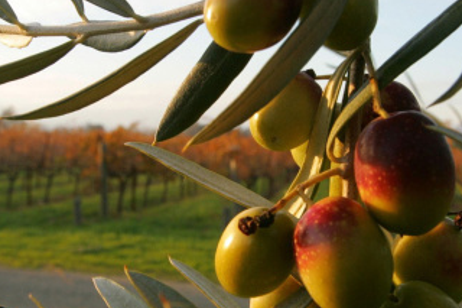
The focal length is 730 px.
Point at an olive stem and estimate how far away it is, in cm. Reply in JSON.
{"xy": [308, 185], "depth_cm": 12.8}
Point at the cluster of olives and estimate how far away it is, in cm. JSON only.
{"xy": [390, 159], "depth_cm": 11.5}
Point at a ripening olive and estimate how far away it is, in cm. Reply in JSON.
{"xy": [342, 258], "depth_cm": 11.3}
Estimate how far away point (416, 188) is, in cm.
11.6
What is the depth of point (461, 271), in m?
0.133
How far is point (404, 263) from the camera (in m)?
0.139
